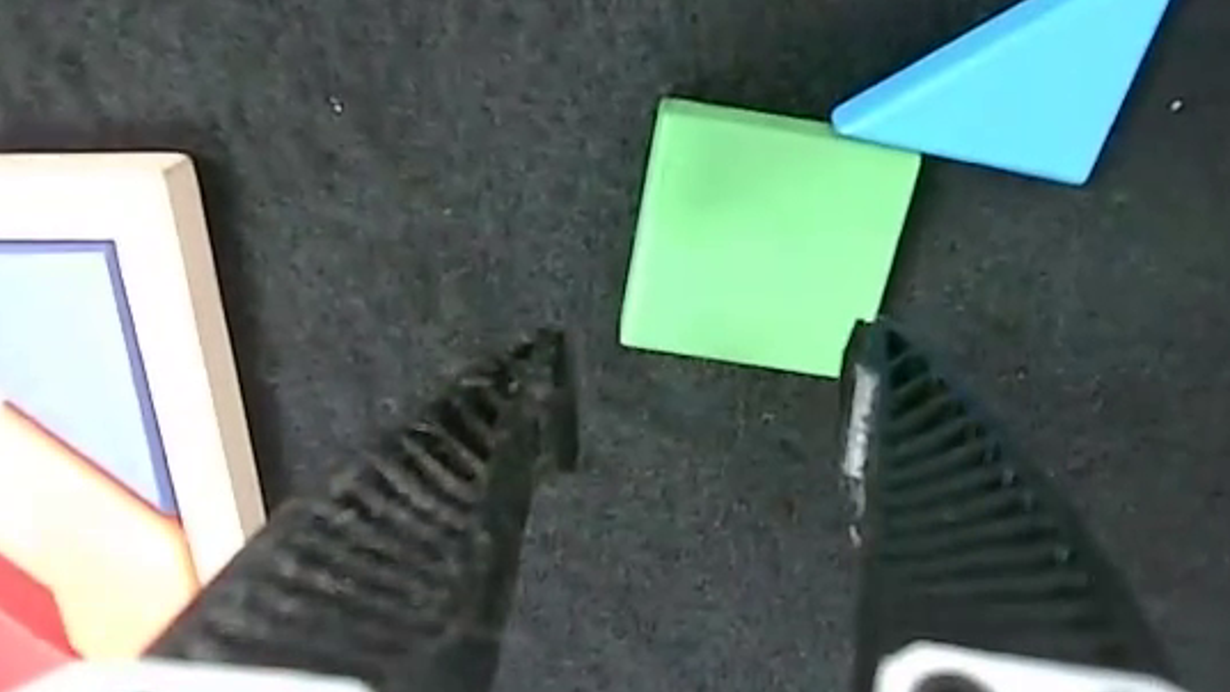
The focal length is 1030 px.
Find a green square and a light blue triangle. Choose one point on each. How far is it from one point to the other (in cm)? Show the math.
Green square: pixel (766, 237), depth ≈ 14.4 cm
Light blue triangle: pixel (1031, 67), depth ≈ 13.5 cm
Offset in the image plane ≈ 4.0 cm
Depth offset = 14.4 - 13.5 = 0.9 cm
Straight-line distance = √(offset in the image plane² + depth offset²) = √(4.0² + 0.9²) = 4.1 cm
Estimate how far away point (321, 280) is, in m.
0.161
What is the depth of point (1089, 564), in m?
0.091
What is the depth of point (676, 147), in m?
0.140
